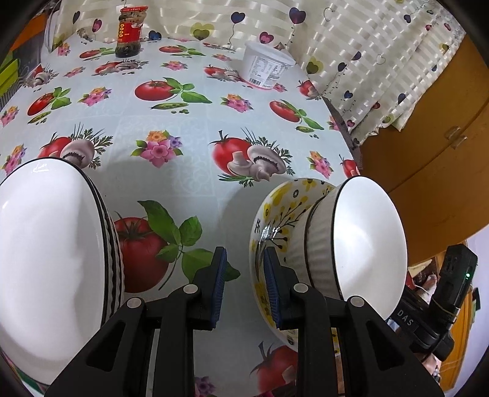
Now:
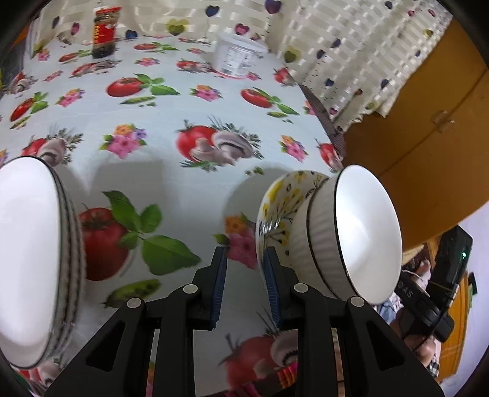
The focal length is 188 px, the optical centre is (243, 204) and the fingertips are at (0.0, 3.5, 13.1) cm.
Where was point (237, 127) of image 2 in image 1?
[270, 141]
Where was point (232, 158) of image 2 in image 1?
[267, 173]
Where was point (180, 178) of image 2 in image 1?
[218, 192]
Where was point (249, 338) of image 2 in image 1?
[279, 346]
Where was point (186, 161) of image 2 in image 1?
[224, 174]
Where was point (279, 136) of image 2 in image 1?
[308, 152]
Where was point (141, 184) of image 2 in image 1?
[178, 195]
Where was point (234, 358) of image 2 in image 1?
[266, 366]
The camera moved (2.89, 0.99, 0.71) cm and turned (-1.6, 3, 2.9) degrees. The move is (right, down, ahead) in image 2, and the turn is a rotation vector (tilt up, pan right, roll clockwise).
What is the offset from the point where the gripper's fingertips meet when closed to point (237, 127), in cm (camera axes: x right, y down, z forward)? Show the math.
Match in image 1: (270, 141)
Lens distortion: too large to triangulate
Depth by eye ≈ 25.9 cm
Right of the camera ≈ -0.8 cm
Down from the camera ≈ -11.3 cm
From the fingertips = (right, down, depth) − fingertips = (-0.8, -11.3, 25.9) − (0.0, 3.5, 13.1) = (-0.8, -14.8, 12.8) cm
Is that point where the fingertips would close? no
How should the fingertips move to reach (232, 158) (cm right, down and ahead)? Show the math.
Match in image 1: (267, 173)
Lens distortion: small
With the camera's turn undone = (267, 173) rotated by (1.6, -3, -2.9) degrees = (255, 167)
Disparity in x = 255 − 232 = 23 px
Pixels from centre = 255 − 243 = 12 px
Depth = (focal length × move right − pixels from centre × move ahead) ÷ disparity = (188 × 2.89 − 12 × 0.71) ÷ 23 = (543.32 − 8.52) ÷ 23 = 534.8 ÷ 23 = 23.3 cm
Right of the camera = (x − centre x) × depth ÷ focal length = (232 − 243) × 23.3 ÷ 188 = -1.4 cm
Down from the camera = (y − centre y) × depth ÷ focal length = (158 − 204) × 23.3 ÷ 188 = -5.7 cm
From the fingertips = (right, down, depth) − fingertips = (-1.4, -5.7, 23.3) − (0.0, 3.5, 13.1) = (-1.4, -9.2, 10.2) cm
Is that point where the fingertips would close? no
